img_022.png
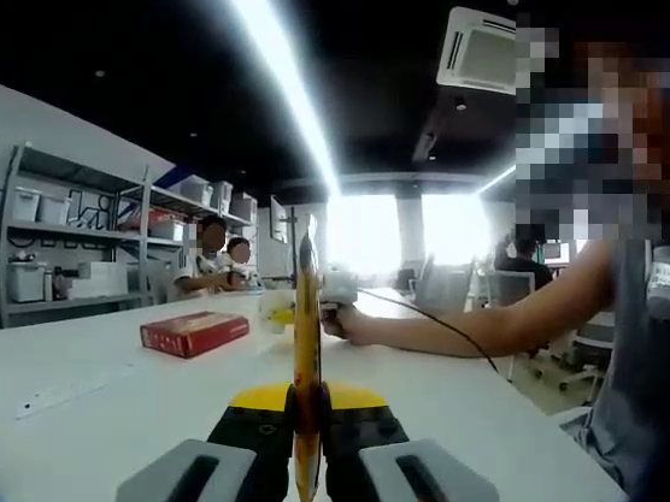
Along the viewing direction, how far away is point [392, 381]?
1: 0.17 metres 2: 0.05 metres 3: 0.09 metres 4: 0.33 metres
4
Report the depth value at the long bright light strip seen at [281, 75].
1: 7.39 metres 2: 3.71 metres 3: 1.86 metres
3
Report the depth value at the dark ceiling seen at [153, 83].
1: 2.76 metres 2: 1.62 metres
2
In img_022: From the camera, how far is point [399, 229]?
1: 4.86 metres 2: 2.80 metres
1
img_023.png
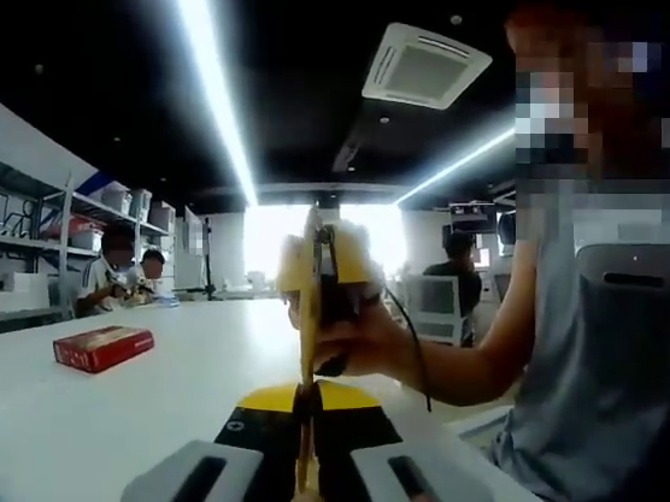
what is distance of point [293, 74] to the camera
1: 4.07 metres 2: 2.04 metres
2
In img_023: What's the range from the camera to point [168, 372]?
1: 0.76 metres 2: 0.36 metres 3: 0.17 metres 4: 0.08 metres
2
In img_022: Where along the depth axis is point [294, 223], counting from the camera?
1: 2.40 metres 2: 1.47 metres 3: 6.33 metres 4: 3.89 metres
1
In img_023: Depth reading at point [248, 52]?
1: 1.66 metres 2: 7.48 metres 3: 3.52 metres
1
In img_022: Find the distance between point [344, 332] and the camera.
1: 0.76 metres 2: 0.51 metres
2
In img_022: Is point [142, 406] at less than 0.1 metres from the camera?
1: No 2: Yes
1
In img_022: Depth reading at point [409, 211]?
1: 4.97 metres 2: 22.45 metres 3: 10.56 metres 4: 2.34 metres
1
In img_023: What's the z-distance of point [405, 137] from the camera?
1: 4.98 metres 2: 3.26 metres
2
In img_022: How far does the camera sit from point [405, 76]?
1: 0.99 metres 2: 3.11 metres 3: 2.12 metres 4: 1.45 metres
3
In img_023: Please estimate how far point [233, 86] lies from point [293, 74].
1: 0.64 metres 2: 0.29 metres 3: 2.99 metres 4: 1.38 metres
1
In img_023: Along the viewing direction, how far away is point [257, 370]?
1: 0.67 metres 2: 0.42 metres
2
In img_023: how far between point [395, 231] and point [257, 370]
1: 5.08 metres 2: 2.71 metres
1
